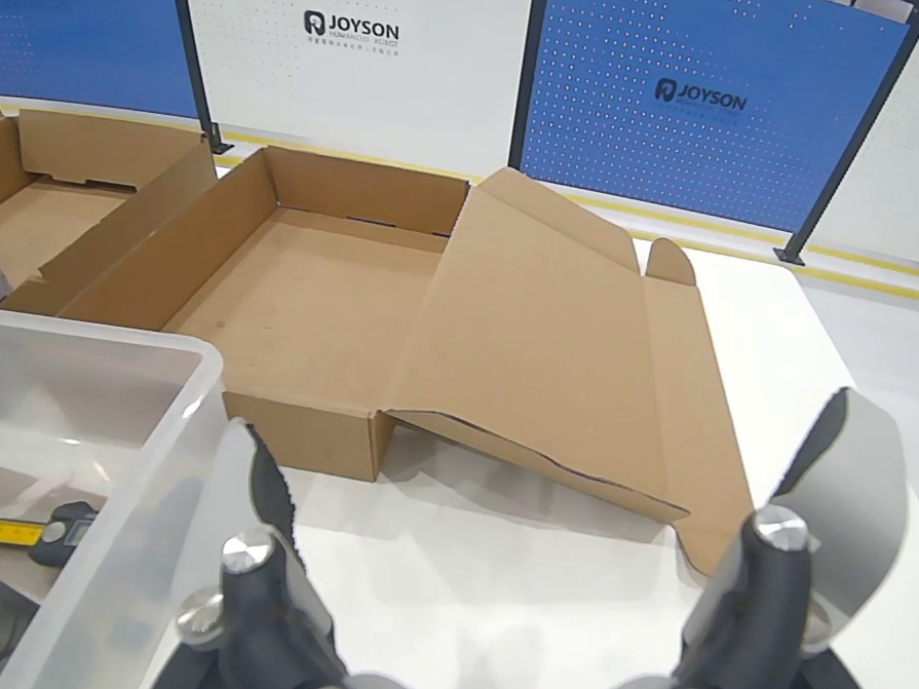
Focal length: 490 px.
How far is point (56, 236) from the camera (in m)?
0.435
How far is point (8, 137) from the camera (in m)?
0.456
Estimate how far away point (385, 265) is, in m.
0.479
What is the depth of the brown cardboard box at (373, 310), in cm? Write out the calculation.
Physical span ≈ 47.9 cm
Edges: (133, 250), (725, 400)
Span in the image = √((725 - 133)² + (400 - 250)²) = 611 px
Distance from the camera = focal length × physical span / span in the image = 490 × 47.9 / 611 = 38.4 cm
